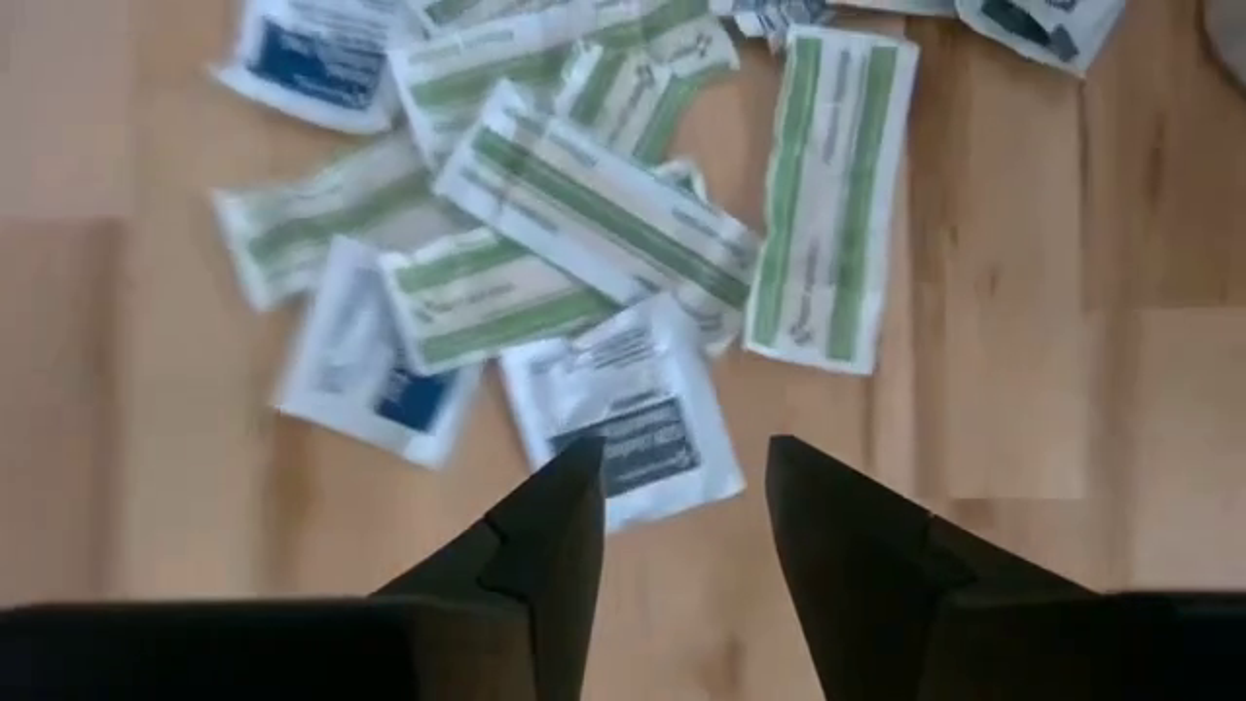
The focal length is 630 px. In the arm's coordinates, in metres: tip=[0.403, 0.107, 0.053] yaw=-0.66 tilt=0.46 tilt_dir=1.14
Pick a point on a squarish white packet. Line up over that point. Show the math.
Squarish white packet: pixel (622, 407)
Going straight down, the gripper lands at: (697, 439)
Offset right in the image ≈ -0.020 m
Offset up in the image ≈ 0.007 m
Image right, in the arm's axes = (cos(yaw), sin(yaw)) = (cos(-0.66), sin(-0.66)) = (0.790, -0.613)
Image up, in the arm's axes = (-sin(yaw), cos(yaw)) = (0.613, 0.790)
Move = offset right × image right + offset up × image up = -0.020 × (0.790, -0.613) + 0.007 × (0.613, 0.790) = (-0.012, 0.018) m
Goal = tip + move = (0.403, 0.107) + (-0.012, 0.018) = (0.391, 0.125) m
Length of the move = √((-0.012)² + 0.018²) = 0.022 m
Lined up before moving (within 0.02 m)? 0.022 ≥ 0.02, so no
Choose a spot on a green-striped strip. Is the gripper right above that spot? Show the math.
Green-striped strip: pixel (592, 217)
Going straight down, the gripper lands at: (697, 439)
Offset right in the image ≈ -0.028 m
Offset up in the image ≈ 0.059 m
Image right, in the arm's axes = (cos(yaw), sin(yaw)) = (cos(-0.66), sin(-0.66)) = (0.790, -0.613)
Image up, in the arm's axes = (-sin(yaw), cos(yaw)) = (0.613, 0.790)
Move = offset right × image right + offset up × image up = -0.028 × (0.790, -0.613) + 0.059 × (0.613, 0.790) = (0.014, 0.064) m
Goal = tip + move = (0.403, 0.107) + (0.014, 0.064) = (0.417, 0.171) m
Length of the move = √(0.014² + 0.064²) = 0.066 m
Lined up (within 0.02 m)? 0.066 ≥ 0.02, so no
